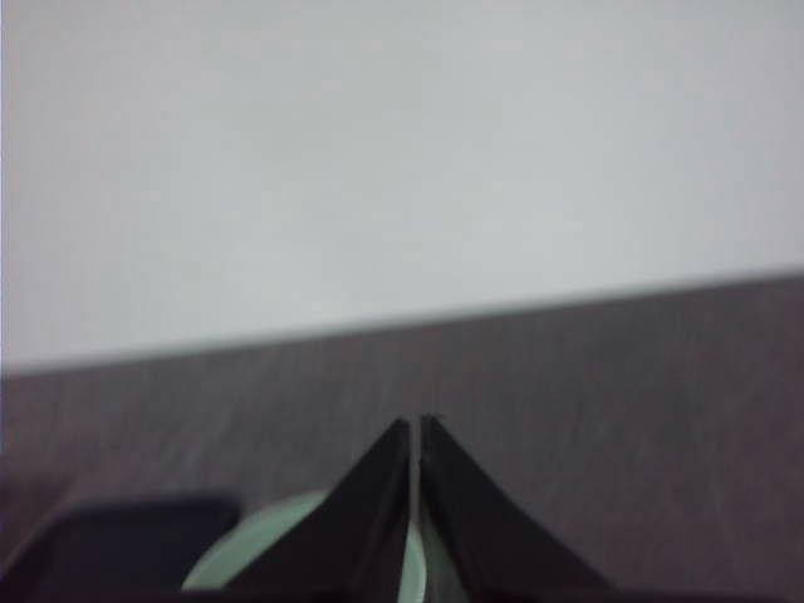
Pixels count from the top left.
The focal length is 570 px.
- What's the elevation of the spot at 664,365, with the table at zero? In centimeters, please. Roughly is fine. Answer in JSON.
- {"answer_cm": 0}
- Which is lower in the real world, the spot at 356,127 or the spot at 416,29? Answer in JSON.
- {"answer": "spot at 356,127"}
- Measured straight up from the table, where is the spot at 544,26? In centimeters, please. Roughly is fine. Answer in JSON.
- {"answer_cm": 33}
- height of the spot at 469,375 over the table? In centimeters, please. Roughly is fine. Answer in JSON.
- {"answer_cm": 0}
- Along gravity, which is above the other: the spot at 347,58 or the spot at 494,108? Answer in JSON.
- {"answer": "spot at 347,58"}
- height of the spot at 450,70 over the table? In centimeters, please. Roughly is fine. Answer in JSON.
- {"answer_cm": 30}
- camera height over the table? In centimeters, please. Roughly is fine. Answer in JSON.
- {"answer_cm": 30}
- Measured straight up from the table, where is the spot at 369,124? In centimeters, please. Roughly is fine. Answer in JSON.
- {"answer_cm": 26}
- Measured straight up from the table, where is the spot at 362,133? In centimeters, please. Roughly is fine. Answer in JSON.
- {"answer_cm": 25}
